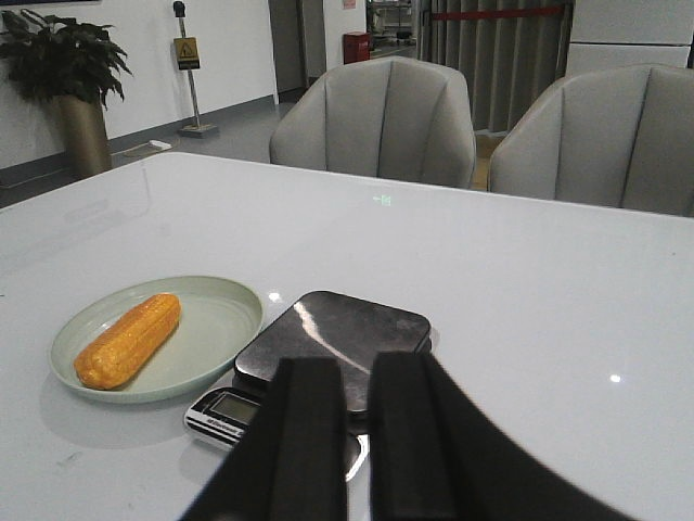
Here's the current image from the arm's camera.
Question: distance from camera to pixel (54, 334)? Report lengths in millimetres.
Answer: 563 mm

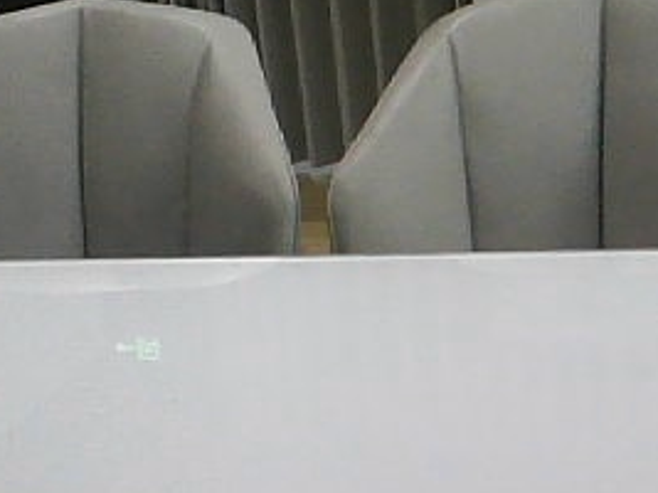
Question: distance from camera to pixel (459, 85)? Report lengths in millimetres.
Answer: 1173 mm

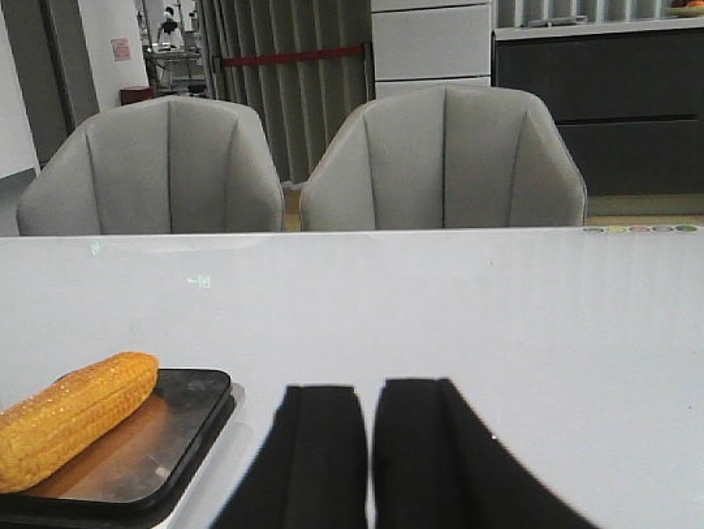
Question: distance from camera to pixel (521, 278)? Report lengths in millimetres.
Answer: 705 mm

